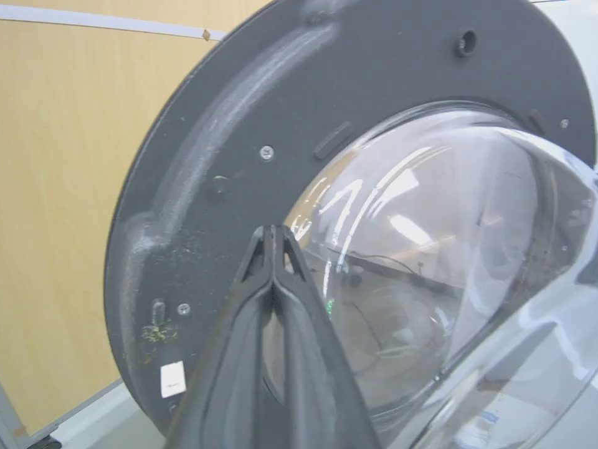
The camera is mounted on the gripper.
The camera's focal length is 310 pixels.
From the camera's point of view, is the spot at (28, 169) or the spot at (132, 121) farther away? The spot at (132, 121)
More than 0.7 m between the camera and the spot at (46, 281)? Nope
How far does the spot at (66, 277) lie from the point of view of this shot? 0.493 m
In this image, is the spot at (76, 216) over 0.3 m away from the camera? Yep
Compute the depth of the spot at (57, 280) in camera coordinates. 0.480 m
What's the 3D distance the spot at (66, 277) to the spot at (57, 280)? 0.014 m
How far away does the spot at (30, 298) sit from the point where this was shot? 0.447 m
